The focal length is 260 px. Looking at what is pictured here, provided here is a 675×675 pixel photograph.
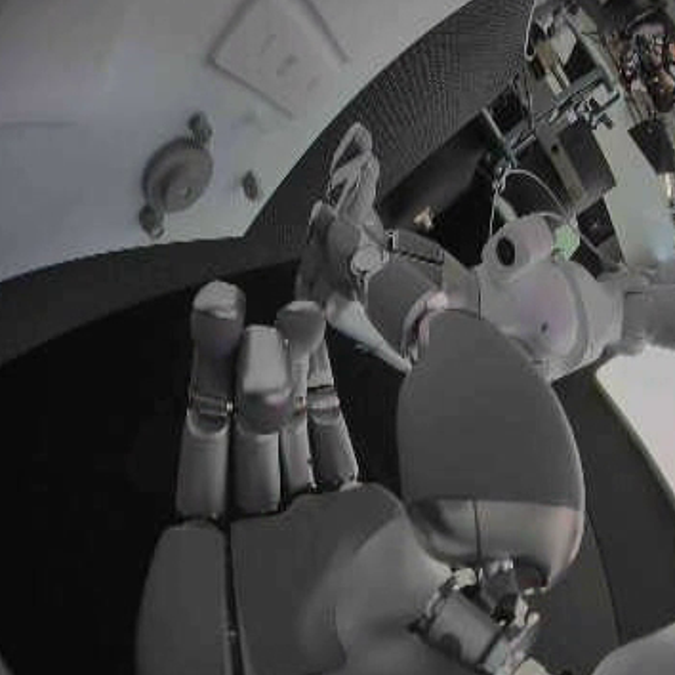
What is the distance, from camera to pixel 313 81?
0.184 m

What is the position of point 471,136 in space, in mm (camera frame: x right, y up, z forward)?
(644, 801, 1006)

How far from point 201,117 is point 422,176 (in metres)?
1.221

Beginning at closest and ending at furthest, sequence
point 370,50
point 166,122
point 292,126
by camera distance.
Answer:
1. point 166,122
2. point 370,50
3. point 292,126

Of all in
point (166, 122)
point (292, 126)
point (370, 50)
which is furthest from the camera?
point (292, 126)

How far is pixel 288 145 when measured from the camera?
25.3 cm

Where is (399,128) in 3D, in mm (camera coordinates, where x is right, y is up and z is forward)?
(98, 280, 367)

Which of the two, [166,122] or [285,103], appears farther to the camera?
[285,103]

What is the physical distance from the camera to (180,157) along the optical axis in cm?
15.5

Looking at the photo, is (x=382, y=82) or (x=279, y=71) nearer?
(x=279, y=71)

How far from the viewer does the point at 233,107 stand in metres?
0.164

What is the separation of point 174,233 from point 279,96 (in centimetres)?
15.5

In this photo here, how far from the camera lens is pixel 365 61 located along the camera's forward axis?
196mm

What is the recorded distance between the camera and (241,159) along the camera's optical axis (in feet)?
0.726

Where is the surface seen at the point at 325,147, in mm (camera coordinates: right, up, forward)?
(-19, 199, 303)

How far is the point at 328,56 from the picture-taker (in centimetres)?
16.8

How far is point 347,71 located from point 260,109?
91mm

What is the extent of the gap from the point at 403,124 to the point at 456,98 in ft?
0.421

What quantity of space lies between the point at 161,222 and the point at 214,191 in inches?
2.62

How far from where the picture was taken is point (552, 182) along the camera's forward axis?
2.686 feet

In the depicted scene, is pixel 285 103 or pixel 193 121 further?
pixel 285 103

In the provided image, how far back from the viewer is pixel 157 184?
0.157 metres

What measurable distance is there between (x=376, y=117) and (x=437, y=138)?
0.283 m
